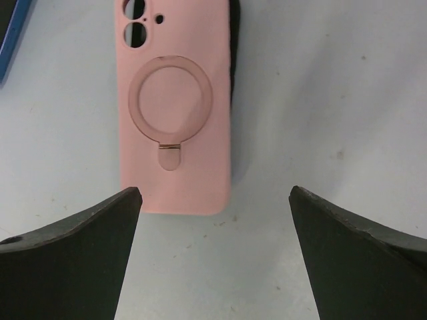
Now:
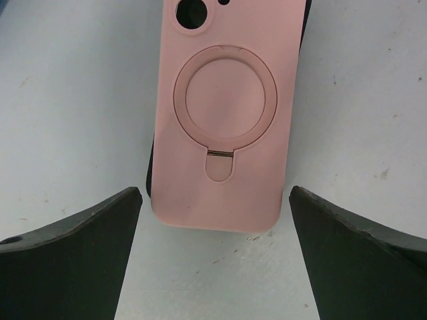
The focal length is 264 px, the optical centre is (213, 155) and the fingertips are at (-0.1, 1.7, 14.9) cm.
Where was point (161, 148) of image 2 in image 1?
[123, 146]
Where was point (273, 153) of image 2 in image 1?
[215, 142]
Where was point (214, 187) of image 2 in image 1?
[167, 176]
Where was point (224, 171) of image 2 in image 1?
[174, 161]
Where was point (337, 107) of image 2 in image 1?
[283, 94]
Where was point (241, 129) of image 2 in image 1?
[184, 123]
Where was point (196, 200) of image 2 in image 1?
[155, 188]
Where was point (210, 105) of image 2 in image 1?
[158, 106]
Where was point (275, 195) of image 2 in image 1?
[222, 179]
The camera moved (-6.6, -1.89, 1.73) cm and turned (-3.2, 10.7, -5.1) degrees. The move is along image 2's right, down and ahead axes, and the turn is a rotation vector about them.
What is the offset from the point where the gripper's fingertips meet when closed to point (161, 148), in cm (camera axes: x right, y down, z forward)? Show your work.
In image 1: (123, 146)
Lens distortion: small
Corrected for the turn = (123, 146) rotated by (3.2, -10.7, 5.1) degrees = (65, 119)
Parallax in x = 65 - 161 = -96 px
Pixels from centre = 65 - 213 = -148 px
Depth = (focal length × move right - pixels from centre × move ahead) / parallax = (264 × (-6.6) - (-148) × 1.73) / (-96) = (-1742.4 - (-256.04)) / (-96) = -1486.36 / (-96) = 15.5 cm
Right of the camera = (x - centre x) × depth / focal length = (161 - 213) × 15.5 / 264 = -3.1 cm
Down from the camera = (y - centre y) × depth / focal length = (148 - 155) × 15.5 / 264 = -0.4 cm
Offset = (right, down, depth) - fingertips = (-3.1, -0.4, 15.5) - (-0.1, 1.7, 14.9) = (-3.0, -2.1, 0.6) cm
Between the fingers? no
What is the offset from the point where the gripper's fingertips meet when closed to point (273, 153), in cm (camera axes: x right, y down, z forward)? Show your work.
In image 1: (215, 142)
Lens distortion: small
Corrected for the turn = (215, 142) rotated by (3.2, -10.7, 5.1) degrees = (167, 125)
Parallax in x = 167 - 273 = -106 px
Pixels from centre = 167 - 213 = -46 px
Depth = (focal length × move right - pixels from centre × move ahead) / parallax = (264 × (-6.6) - (-46) × 1.73) / (-106) = (-1742.4 - (-79.58)) / (-106) = -1662.82 / (-106) = 15.7 cm
Right of the camera = (x - centre x) × depth / focal length = (273 - 213) × 15.7 / 264 = 3.6 cm
Down from the camera = (y - centre y) × depth / focal length = (153 - 155) × 15.7 / 264 = -0.1 cm
Offset = (right, down, depth) - fingertips = (3.6, -0.1, 15.7) - (-0.1, 1.7, 14.9) = (3.7, -1.8, 0.8) cm
Between the fingers? no
